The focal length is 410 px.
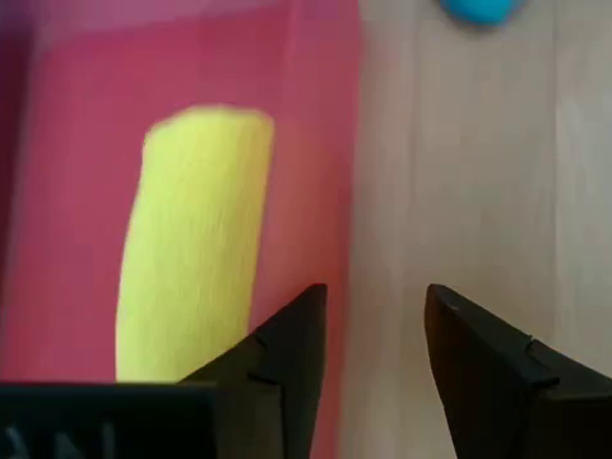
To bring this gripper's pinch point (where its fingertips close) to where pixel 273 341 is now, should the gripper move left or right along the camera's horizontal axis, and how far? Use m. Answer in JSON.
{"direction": "left", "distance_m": 0.025}

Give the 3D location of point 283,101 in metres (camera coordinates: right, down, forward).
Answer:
(-0.008, -0.048, 0.155)

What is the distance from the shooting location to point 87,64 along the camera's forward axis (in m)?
0.207

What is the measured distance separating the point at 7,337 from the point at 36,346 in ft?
0.056

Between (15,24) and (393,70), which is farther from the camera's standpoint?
(15,24)

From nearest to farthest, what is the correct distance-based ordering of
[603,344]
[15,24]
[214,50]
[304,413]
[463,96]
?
[304,413], [603,344], [463,96], [214,50], [15,24]

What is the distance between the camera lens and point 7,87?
0.212m

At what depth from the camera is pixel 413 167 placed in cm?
14.7

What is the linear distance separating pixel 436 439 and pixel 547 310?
5.6 cm

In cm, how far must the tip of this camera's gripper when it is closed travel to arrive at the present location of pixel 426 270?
4.0

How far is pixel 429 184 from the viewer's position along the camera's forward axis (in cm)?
14.4

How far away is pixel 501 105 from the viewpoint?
0.137 m

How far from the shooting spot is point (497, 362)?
0.211 feet

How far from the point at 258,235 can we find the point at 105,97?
0.127m

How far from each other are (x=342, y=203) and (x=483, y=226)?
50 mm

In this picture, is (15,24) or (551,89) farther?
(15,24)

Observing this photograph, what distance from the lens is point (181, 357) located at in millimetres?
117

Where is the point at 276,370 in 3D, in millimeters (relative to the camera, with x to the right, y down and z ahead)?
(-4, 21, 62)

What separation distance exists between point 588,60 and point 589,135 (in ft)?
0.084

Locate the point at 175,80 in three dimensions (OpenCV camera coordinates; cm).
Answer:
(-5.7, -6.5, 18.6)

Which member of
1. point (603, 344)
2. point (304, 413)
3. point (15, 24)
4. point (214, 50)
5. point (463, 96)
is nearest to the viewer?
point (304, 413)

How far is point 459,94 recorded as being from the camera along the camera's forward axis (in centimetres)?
14.3

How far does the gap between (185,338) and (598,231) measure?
12.9cm

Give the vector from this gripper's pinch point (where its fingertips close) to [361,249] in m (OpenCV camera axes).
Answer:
(0.001, -0.013, 0.042)

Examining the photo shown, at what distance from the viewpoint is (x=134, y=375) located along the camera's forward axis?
121 mm

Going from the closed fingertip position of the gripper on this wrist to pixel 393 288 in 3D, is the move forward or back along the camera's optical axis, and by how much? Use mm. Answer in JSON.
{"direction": "forward", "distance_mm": 36}

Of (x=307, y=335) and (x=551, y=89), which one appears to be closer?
(x=307, y=335)
